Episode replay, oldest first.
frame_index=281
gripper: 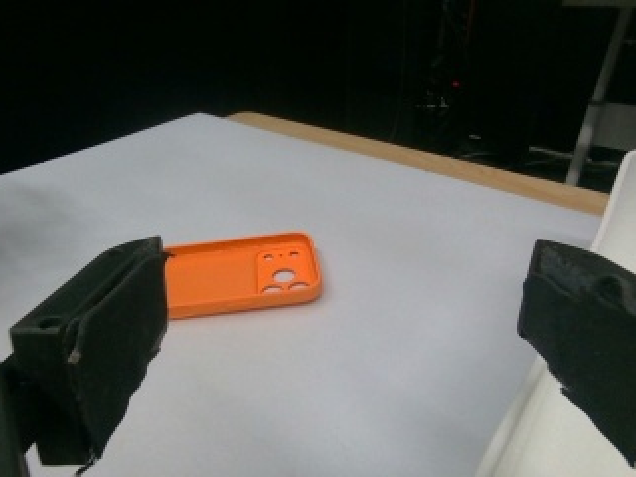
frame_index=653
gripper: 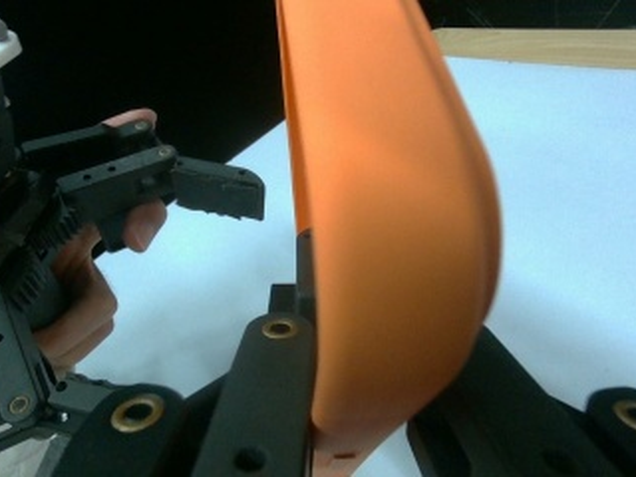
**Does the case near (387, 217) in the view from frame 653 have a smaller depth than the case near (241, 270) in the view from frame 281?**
Yes.

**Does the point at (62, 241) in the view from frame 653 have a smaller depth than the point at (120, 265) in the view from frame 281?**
No.

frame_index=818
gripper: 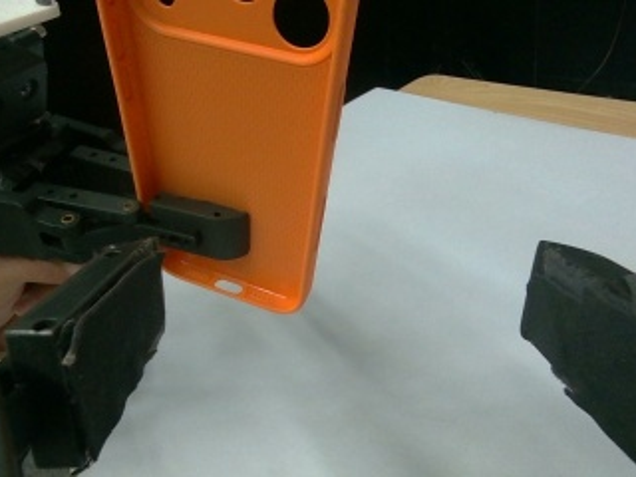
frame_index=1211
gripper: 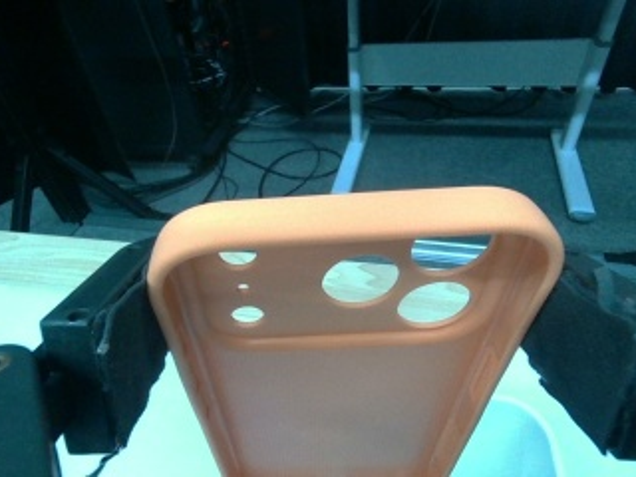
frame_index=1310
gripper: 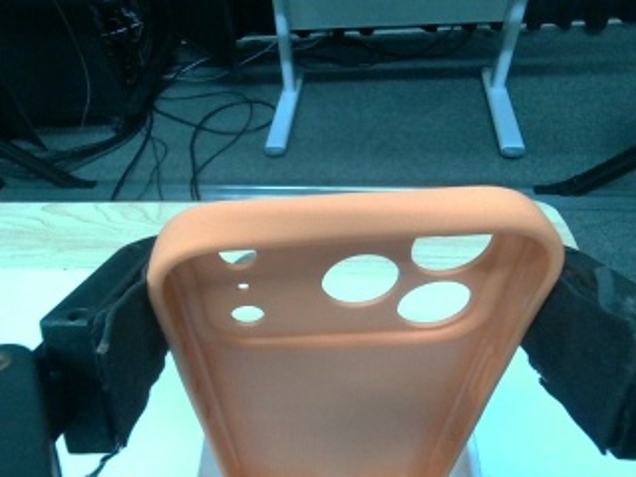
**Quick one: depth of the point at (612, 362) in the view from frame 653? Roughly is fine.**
208mm.

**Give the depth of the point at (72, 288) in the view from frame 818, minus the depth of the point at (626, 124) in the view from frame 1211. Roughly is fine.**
-1647mm.

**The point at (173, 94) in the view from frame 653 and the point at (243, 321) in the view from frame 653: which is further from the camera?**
The point at (173, 94) in the view from frame 653.

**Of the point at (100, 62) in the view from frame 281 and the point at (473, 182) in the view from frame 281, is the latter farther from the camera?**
No.

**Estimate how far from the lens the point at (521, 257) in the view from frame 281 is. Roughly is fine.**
335mm.

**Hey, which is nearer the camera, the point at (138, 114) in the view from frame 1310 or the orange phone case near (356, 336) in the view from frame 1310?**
The orange phone case near (356, 336) in the view from frame 1310.

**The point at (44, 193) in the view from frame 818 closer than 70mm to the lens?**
No.

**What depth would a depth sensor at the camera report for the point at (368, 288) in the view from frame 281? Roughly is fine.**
306mm.

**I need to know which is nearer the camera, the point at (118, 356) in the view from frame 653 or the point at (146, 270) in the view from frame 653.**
The point at (118, 356) in the view from frame 653.

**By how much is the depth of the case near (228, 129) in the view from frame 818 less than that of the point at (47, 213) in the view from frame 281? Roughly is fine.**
263mm.

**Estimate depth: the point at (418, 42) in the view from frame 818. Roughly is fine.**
1493mm.

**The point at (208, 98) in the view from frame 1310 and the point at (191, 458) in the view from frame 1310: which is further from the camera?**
The point at (208, 98) in the view from frame 1310.

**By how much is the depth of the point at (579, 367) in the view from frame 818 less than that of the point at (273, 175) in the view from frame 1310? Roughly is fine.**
1310mm.

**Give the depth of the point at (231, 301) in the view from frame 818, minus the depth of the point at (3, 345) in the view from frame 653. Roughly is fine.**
226mm.

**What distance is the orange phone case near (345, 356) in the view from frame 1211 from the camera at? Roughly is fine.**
94mm.

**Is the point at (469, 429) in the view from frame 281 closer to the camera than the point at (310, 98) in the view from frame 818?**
No.

